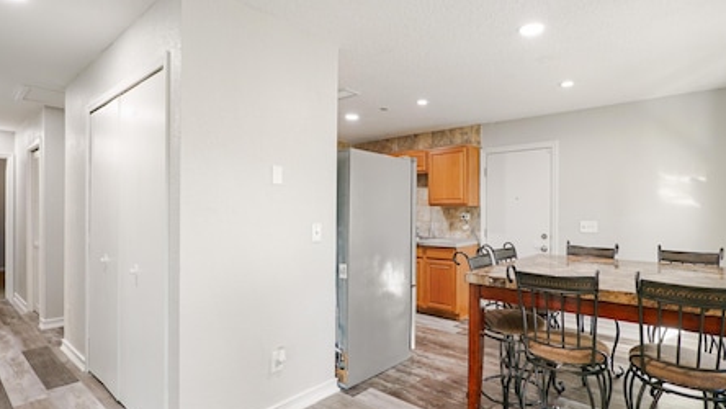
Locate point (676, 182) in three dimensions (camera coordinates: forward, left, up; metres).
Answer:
(3.45, -3.12, 0.22)

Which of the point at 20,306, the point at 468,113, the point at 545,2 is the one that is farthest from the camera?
the point at 20,306

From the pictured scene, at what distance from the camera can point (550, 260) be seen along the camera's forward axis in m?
2.72

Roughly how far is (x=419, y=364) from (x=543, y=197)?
2.52m

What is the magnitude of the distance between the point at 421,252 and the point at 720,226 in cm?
312

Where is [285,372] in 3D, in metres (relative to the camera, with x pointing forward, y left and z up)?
(2.44, 0.47, -1.06)

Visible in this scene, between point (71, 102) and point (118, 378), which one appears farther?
point (71, 102)

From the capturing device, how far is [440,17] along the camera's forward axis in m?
2.27

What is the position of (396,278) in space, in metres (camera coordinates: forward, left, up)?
(3.24, -0.31, -0.64)

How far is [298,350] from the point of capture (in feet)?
8.27

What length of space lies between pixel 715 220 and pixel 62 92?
6.32m

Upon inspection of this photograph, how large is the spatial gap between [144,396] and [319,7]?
98.2 inches

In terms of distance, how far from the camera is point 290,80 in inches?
97.9

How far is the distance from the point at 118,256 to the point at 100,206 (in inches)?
20.4

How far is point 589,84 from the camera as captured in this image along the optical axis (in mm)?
3259

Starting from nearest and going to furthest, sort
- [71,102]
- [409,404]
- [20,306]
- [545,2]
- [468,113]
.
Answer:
[545,2] < [409,404] < [71,102] < [468,113] < [20,306]

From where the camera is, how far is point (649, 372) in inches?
59.1

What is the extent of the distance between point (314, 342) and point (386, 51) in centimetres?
214

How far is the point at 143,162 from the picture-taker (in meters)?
2.39

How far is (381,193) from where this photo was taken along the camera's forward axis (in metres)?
3.10

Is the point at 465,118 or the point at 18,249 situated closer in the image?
the point at 465,118

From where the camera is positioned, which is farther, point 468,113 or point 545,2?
point 468,113

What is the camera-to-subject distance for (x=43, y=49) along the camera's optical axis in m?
3.01
